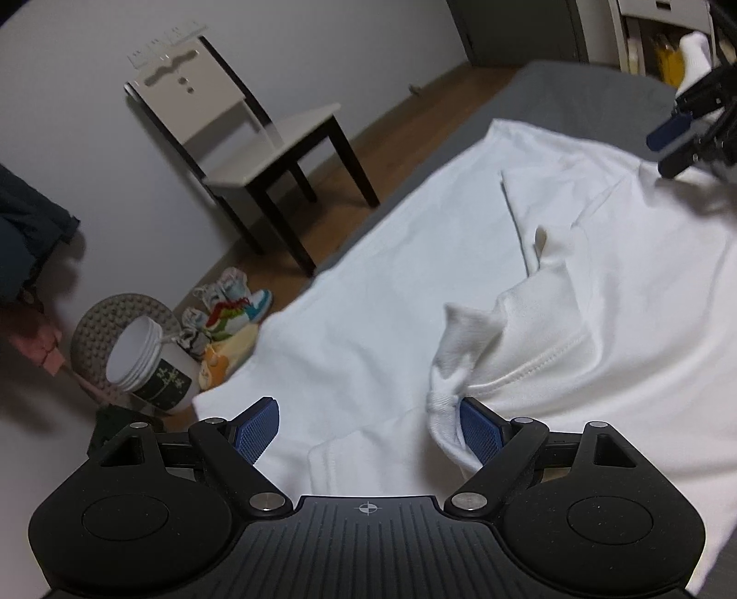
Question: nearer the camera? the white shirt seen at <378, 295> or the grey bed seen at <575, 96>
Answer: white shirt

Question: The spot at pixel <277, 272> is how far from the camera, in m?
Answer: 1.197

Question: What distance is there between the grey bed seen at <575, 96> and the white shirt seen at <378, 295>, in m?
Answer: 0.468

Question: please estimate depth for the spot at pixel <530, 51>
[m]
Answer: 1.520

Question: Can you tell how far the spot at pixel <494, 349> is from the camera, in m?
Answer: 0.166

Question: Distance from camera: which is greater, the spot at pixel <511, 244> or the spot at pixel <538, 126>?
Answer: spot at pixel <538, 126>

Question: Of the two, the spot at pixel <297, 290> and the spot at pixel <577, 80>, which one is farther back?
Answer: spot at pixel <297, 290>

